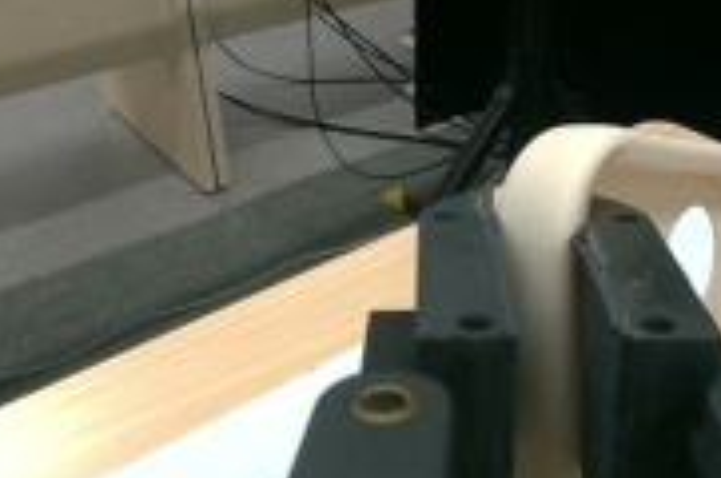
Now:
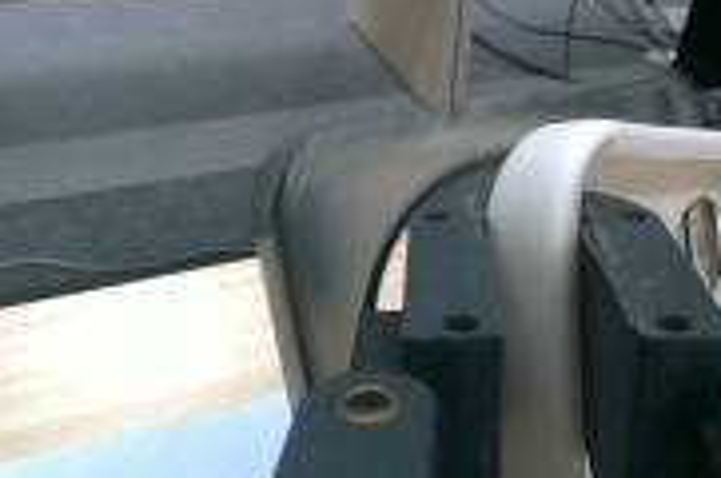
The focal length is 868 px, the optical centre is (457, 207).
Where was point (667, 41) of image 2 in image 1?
[416, 75]
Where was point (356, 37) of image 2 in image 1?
[119, 123]
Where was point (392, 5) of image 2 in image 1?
[143, 89]
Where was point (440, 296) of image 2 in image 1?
on the gripper
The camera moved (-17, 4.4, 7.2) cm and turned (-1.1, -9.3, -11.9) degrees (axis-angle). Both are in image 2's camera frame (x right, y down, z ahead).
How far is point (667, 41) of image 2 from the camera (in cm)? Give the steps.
In image 1: (416, 75)
Lens distortion: small
Corrected for the turn = (416, 75) rotated by (1.1, 9.3, 11.9) degrees = (587, 66)
Shift in x = 587 - 667 = -80 px
Pixels from centre = 587 - 457 = 130 px
Depth = (focal length × move right - pixels from centre × move ahead) / shift = (868 × (-17) - 130 × 7.2) / (-80) = (-14756 - 936) / (-80) = -15692 / (-80) = 196.2 cm
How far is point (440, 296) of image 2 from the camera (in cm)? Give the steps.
In image 1: it moves with the camera, so can't triangulate
Depth by eye ≈ 8.4 cm
